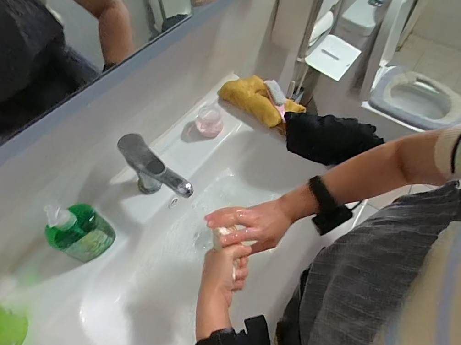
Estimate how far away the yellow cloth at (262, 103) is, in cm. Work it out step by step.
Edges: (217, 91), (285, 132)
Real size ≈ 21.0 cm
Size in the image = √((285 - 217)² + (132 - 91)²) = 79 px
Focal length ≈ 270 px
Distance from the camera = focal length × real size / size in the image = 270 × 21.0 / 79 = 71.8 cm
